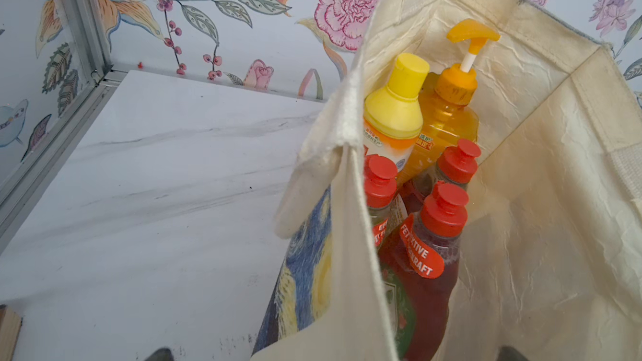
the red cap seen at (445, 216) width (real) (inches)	1.2
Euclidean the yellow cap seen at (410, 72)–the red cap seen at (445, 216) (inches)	4.3
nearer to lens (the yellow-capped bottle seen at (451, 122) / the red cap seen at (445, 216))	red cap
